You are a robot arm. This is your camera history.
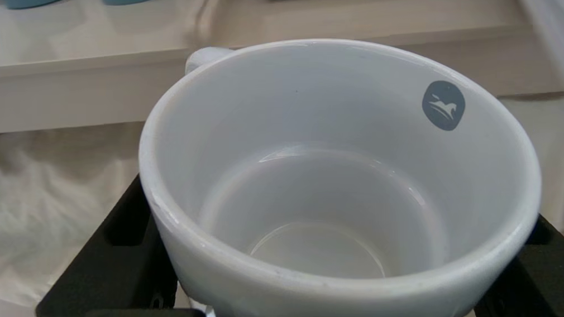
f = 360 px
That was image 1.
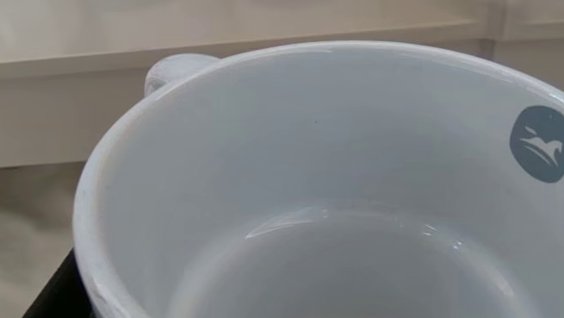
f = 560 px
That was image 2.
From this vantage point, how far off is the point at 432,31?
The camera is 43.8 centimeters from the point at 432,31.
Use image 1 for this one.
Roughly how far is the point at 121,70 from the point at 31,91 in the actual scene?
Close to 13.1 centimeters.
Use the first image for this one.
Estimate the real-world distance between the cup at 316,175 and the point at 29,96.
50.0 centimeters
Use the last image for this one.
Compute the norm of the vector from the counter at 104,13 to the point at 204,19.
Just about 10.2 centimeters.
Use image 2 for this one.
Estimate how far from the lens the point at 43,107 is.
Roughly 48.9 centimeters.
